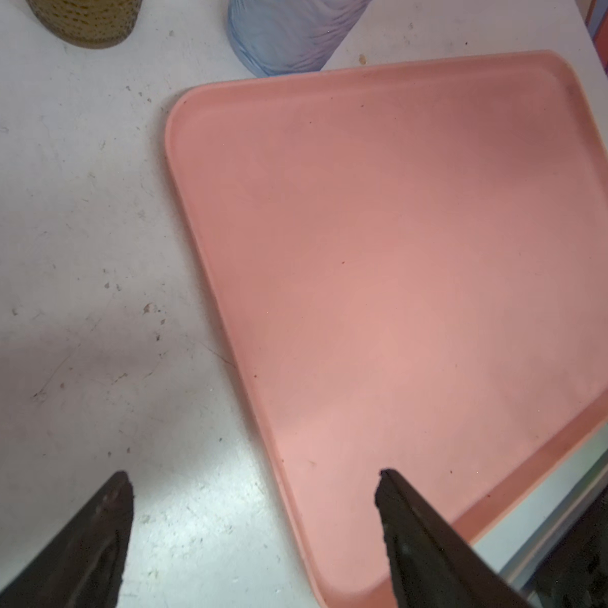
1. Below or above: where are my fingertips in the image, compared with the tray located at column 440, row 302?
In the image, the fingertips are below the tray located at column 440, row 302.
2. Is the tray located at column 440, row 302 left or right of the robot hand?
Looks like right.
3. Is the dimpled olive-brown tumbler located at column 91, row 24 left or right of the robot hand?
Looks like left.
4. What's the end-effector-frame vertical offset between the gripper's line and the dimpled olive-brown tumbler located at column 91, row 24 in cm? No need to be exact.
You need 12 cm up.
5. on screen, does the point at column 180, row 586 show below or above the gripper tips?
In the photo, the point at column 180, row 586 is below the gripper tips.
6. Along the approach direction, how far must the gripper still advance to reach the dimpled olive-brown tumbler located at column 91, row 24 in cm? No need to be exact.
Roughly 13 cm.
